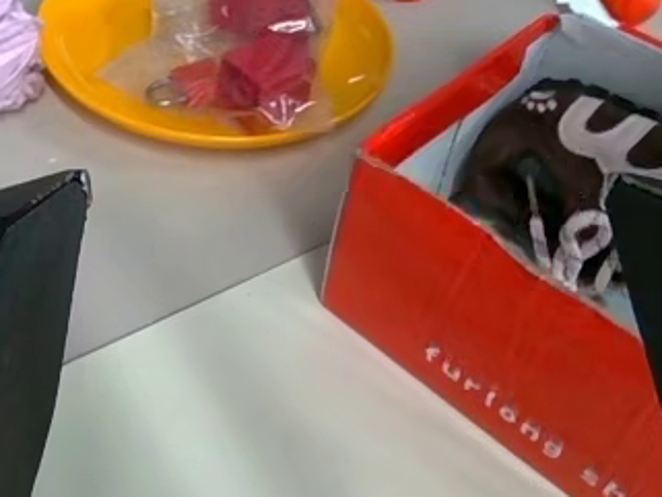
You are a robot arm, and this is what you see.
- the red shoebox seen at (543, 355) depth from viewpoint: 26.3 cm
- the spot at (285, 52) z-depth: 39.4 cm
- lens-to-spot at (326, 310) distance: 33.8 cm
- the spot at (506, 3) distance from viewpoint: 54.0 cm
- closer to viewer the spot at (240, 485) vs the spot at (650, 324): the spot at (650, 324)
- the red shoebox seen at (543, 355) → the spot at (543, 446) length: 4.1 cm
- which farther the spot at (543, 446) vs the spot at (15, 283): the spot at (543, 446)
